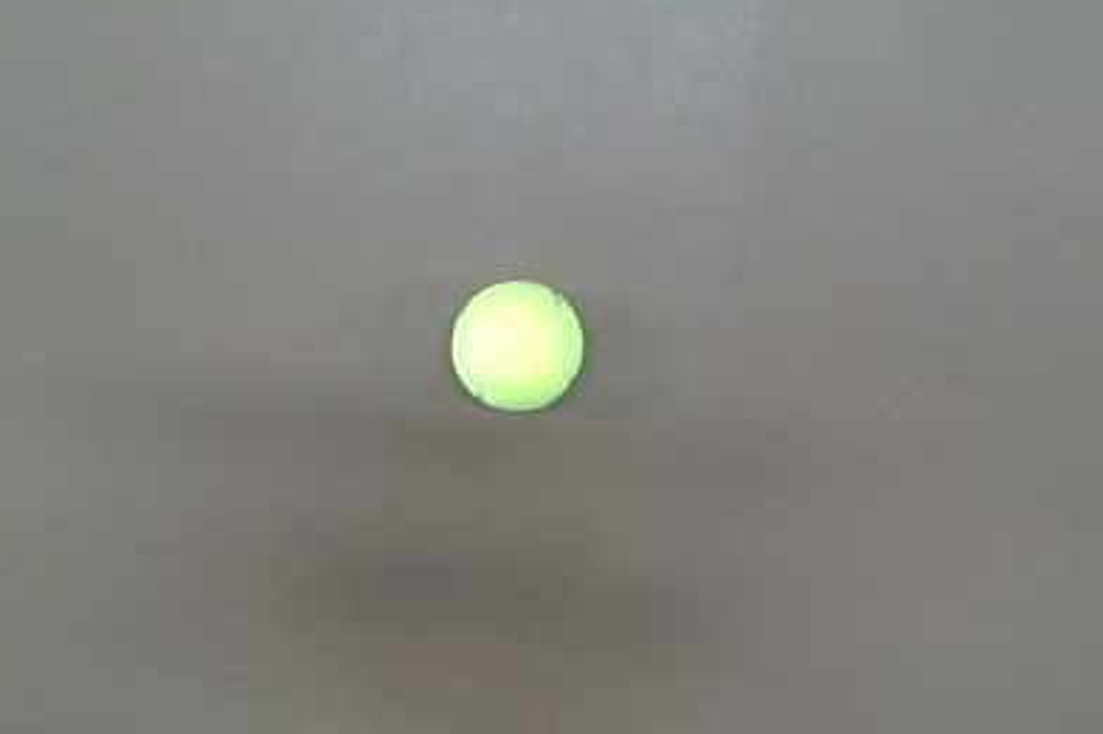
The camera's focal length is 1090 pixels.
Operator: What depth does the camera see the tennis ball at (m)? Round it. Tell me briefly.
Robot: Roughly 0.52m.
Operator: Width across the tennis ball, please. Use m. Round it. Tell me briefly.
Robot: Maybe 0.06m.
